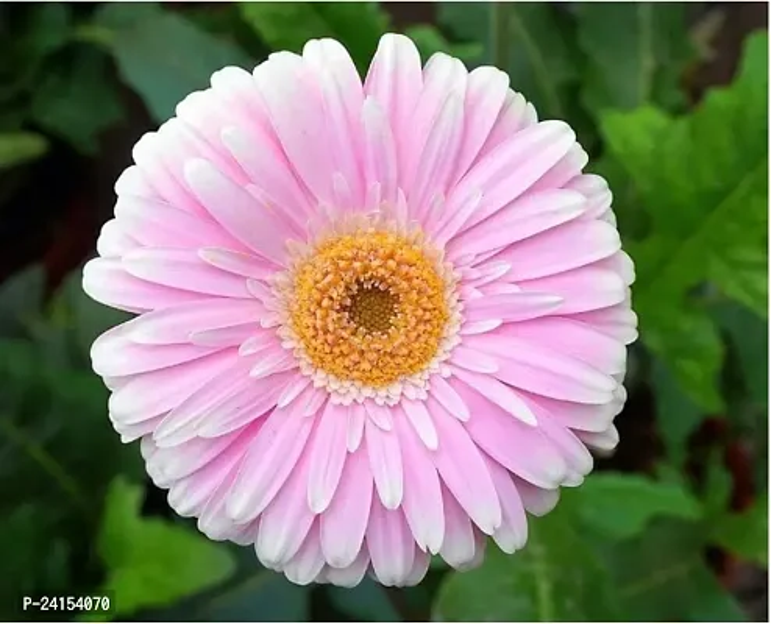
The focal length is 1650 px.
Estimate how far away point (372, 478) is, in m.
0.295
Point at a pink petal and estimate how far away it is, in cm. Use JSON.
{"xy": [420, 490], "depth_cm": 29.3}
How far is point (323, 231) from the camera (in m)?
0.305
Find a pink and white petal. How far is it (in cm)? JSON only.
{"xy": [545, 370], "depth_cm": 29.1}
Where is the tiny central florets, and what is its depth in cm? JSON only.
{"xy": [369, 308], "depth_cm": 32.5}
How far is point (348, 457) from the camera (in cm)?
29.8
